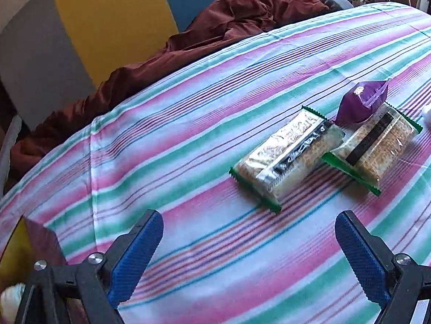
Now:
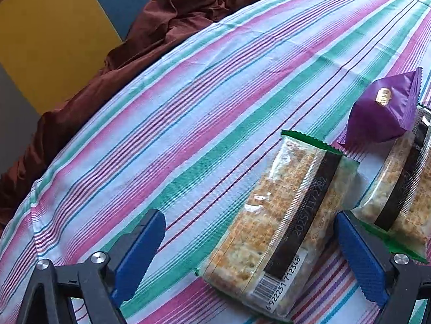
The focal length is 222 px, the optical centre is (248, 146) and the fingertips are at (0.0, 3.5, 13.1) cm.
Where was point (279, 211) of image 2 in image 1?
[288, 142]
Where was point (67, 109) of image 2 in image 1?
[141, 69]
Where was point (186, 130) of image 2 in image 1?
[237, 97]
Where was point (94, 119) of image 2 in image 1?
[165, 80]
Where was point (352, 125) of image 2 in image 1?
[341, 109]
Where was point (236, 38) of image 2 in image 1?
[279, 46]
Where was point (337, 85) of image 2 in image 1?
[340, 88]
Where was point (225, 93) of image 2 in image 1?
[266, 81]
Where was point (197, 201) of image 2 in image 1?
[238, 136]
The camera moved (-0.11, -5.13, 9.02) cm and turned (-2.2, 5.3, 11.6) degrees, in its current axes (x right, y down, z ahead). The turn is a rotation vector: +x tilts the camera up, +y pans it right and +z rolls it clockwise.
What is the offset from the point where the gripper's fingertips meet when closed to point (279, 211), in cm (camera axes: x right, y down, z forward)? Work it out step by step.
Same point in image 1: (288, 142)
Lens distortion: small
Without the rotation = (288, 142) rotated by (2.2, -5.3, -11.6) degrees = (265, 128)
Disparity in y = 128 - 211 = -83 px
Pixels from centre = 128 - 146 = -18 px
Depth = (focal length * move down - pixels from centre * move ahead) / disparity = (222 * (-5.13) - (-18) * 9.02) / (-83) = (-1138.86 - (-162.36)) / (-83) = -976.5 / (-83) = 11.8 cm
Right of the camera = (x - centre x) * depth / focal length = (279 - 248) * 11.8 / 222 = 1.6 cm
Down from the camera = (y - centre y) * depth / focal length = (211 - 146) * 11.8 / 222 = 3.5 cm
From the fingertips = (right, down, depth) - fingertips = (1.6, 3.5, 11.8) - (0.0, 3.5, 13.1) = (1.6, 0.0, -1.3) cm
If I closed now, would that point be between the fingertips? yes
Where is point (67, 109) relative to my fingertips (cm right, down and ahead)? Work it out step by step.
Same point in image 1: (141, 69)
Lens distortion: too large to triangulate
Depth by eye ~ 20.2 cm
Right of the camera ~ -22.1 cm
Down from the camera ~ -4.6 cm
From the fingertips = (right, down, depth) - fingertips = (-22.1, -4.6, 20.2) - (0.0, 3.5, 13.1) = (-22.1, -8.1, 7.1) cm
If I closed now, would that point be between the fingertips? no
